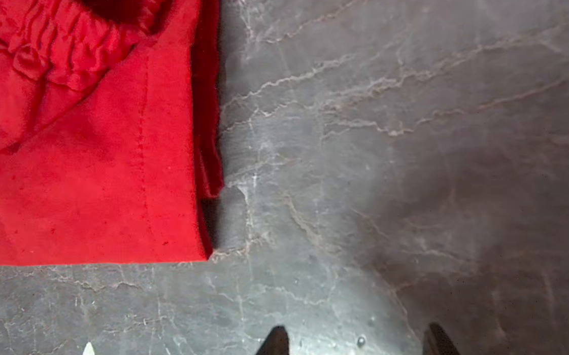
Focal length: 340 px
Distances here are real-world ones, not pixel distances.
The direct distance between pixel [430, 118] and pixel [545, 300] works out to 6 centimeters.
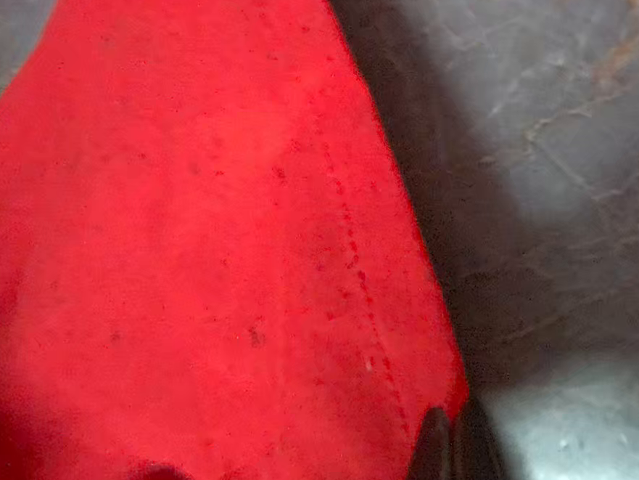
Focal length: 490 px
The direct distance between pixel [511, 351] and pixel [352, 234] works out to 5 centimeters.
